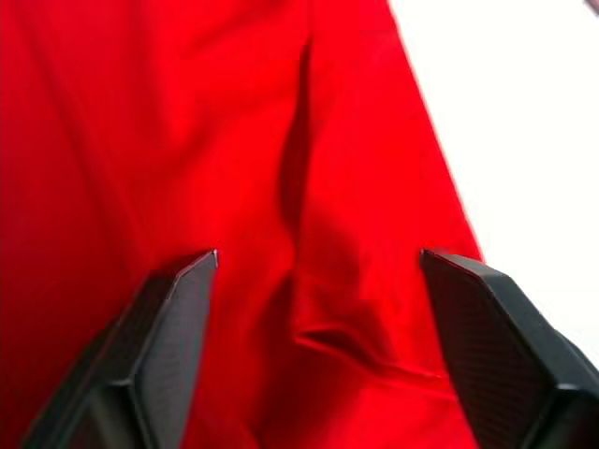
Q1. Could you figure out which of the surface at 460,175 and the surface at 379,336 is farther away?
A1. surface at 460,175

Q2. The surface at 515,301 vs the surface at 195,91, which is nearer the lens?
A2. surface at 515,301

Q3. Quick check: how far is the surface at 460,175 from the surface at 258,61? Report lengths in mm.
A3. 90

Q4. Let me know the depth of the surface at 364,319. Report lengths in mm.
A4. 104

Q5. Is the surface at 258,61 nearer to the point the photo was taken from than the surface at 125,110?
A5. No

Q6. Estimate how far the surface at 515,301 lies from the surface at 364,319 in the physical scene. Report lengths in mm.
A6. 45

